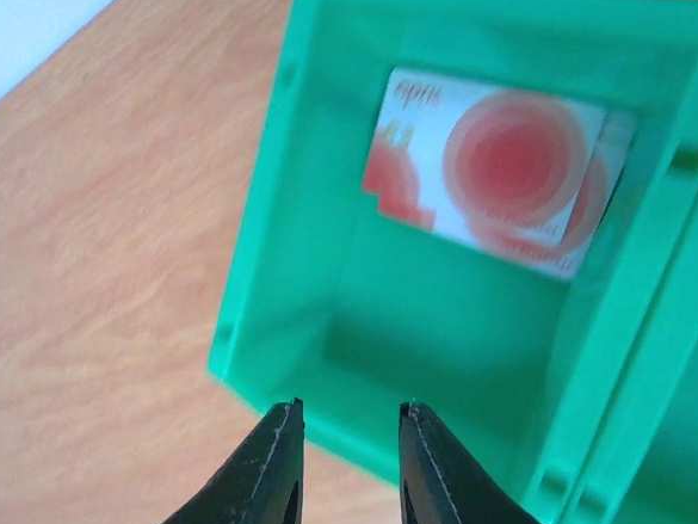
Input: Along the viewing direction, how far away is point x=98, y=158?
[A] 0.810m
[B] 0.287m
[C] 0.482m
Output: [B] 0.287m
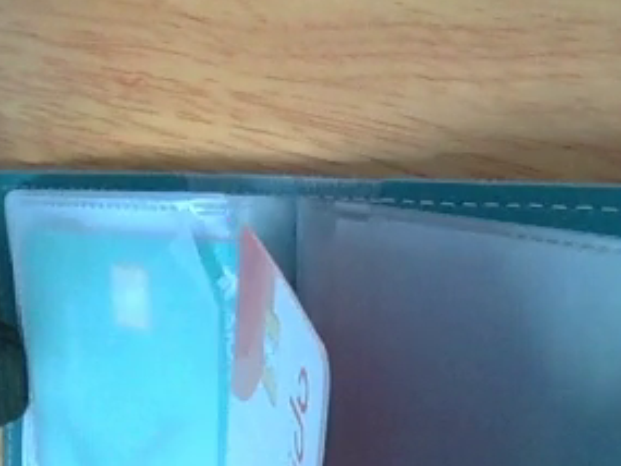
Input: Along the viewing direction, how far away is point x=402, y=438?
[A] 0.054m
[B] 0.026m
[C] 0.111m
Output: [C] 0.111m
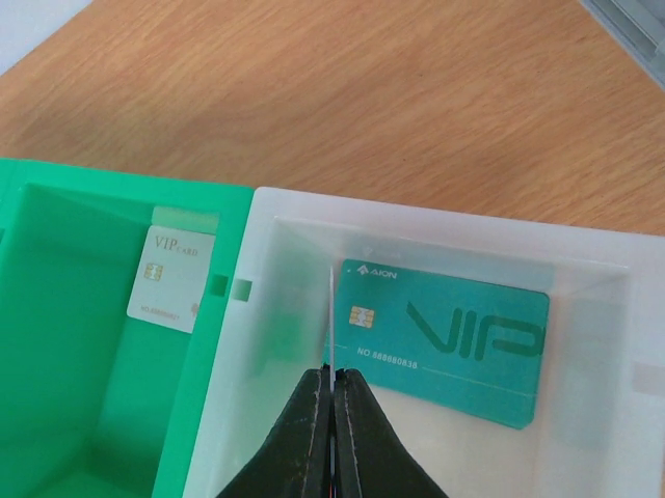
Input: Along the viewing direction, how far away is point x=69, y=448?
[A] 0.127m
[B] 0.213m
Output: [B] 0.213m
